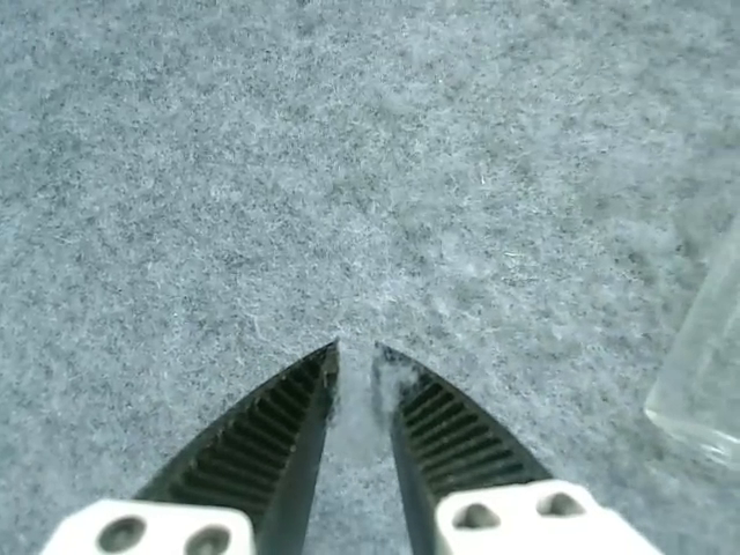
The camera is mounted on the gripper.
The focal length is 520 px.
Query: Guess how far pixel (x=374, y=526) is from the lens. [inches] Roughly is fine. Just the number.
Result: 6
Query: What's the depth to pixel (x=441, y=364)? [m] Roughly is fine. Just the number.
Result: 0.16
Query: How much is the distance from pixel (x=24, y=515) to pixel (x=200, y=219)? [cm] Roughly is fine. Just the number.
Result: 11
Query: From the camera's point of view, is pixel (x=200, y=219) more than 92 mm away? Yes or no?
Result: yes
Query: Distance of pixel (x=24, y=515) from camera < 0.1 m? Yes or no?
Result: no
